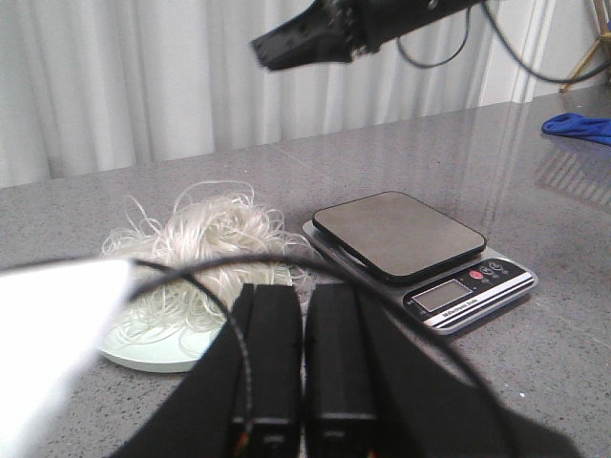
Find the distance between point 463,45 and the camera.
994 millimetres.
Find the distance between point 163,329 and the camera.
381 millimetres.
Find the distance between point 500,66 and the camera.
1074 millimetres.
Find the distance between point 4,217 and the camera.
554 millimetres.
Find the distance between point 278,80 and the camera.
783 millimetres.
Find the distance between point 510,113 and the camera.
1051 millimetres.
